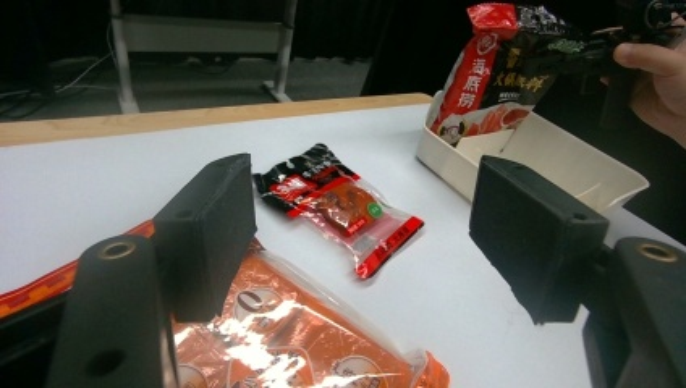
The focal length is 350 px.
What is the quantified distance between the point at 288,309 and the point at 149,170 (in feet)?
0.69

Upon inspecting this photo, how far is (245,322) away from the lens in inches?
8.96

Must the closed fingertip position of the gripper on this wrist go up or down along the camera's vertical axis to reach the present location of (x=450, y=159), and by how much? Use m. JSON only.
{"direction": "up", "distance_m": 0.039}

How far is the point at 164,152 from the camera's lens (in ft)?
1.21

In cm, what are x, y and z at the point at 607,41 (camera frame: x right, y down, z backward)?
(30.6, -17.8, -40.3)

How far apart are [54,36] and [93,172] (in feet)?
5.83

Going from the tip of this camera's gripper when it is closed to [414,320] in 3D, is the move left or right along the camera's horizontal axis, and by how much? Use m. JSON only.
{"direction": "right", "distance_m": 0.053}

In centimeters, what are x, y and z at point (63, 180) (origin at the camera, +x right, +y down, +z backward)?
(-24.6, -1.3, -30.7)

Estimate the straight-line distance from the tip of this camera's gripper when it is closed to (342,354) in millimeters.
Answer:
161

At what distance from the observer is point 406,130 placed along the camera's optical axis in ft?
1.82

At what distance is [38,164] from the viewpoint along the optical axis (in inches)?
12.35

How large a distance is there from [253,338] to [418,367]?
115mm

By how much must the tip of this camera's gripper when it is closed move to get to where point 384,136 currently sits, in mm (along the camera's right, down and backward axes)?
(56, -80, -410)

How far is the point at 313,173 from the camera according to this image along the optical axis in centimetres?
38.4

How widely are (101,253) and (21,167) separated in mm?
338

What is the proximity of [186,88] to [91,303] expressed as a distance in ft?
6.65

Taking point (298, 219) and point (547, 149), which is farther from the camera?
point (547, 149)

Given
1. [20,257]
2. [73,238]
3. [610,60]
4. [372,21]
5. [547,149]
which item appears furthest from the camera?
[372,21]

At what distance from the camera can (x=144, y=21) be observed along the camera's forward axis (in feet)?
4.73

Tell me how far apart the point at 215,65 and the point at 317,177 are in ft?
6.66

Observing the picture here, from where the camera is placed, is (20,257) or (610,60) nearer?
(20,257)

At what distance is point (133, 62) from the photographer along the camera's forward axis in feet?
6.17

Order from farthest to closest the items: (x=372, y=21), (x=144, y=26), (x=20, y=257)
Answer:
(x=372, y=21), (x=144, y=26), (x=20, y=257)

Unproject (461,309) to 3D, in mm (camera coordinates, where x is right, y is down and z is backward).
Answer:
(103, 100, -304)

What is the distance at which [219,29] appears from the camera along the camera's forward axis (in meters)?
1.62

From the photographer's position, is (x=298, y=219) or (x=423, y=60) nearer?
(x=298, y=219)

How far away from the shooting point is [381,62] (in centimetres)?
154.8
